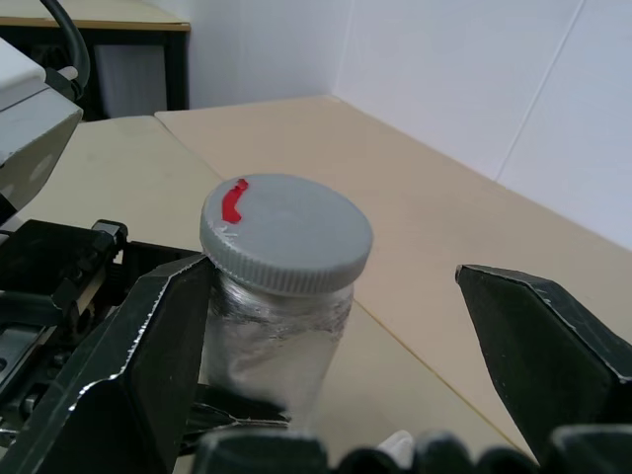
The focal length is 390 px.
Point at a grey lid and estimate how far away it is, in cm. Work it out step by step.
Location: (301, 241)
Endpoints: (204, 209), (366, 260)
Apparent size = √((366 − 204)² + (260 − 209)²) = 170 px
True size ≈ 4.1 cm
Depth = focal length × true size ÷ apparent size = 390 × 4.1 ÷ 170 = 9.4 cm
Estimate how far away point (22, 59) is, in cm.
10.2
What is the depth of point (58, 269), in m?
0.115
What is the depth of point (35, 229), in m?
0.128
